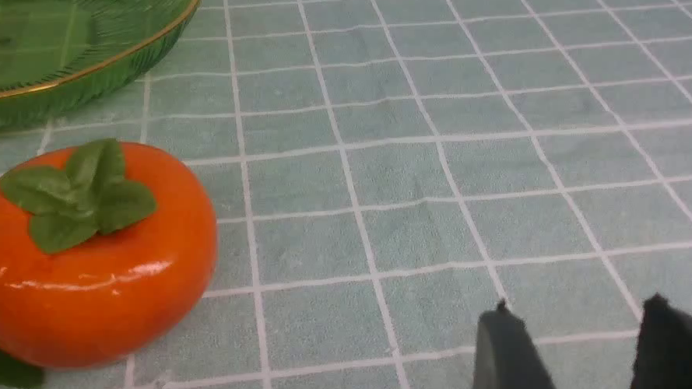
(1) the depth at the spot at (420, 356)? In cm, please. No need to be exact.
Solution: It's about 25 cm away.
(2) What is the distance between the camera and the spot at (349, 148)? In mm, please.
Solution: About 329 mm.
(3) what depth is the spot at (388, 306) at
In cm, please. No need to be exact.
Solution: About 26 cm.
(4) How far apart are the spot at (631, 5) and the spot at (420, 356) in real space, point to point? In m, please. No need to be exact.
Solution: approx 0.28 m
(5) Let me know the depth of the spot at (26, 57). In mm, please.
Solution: Roughly 379 mm.
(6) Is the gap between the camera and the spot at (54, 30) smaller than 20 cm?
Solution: No
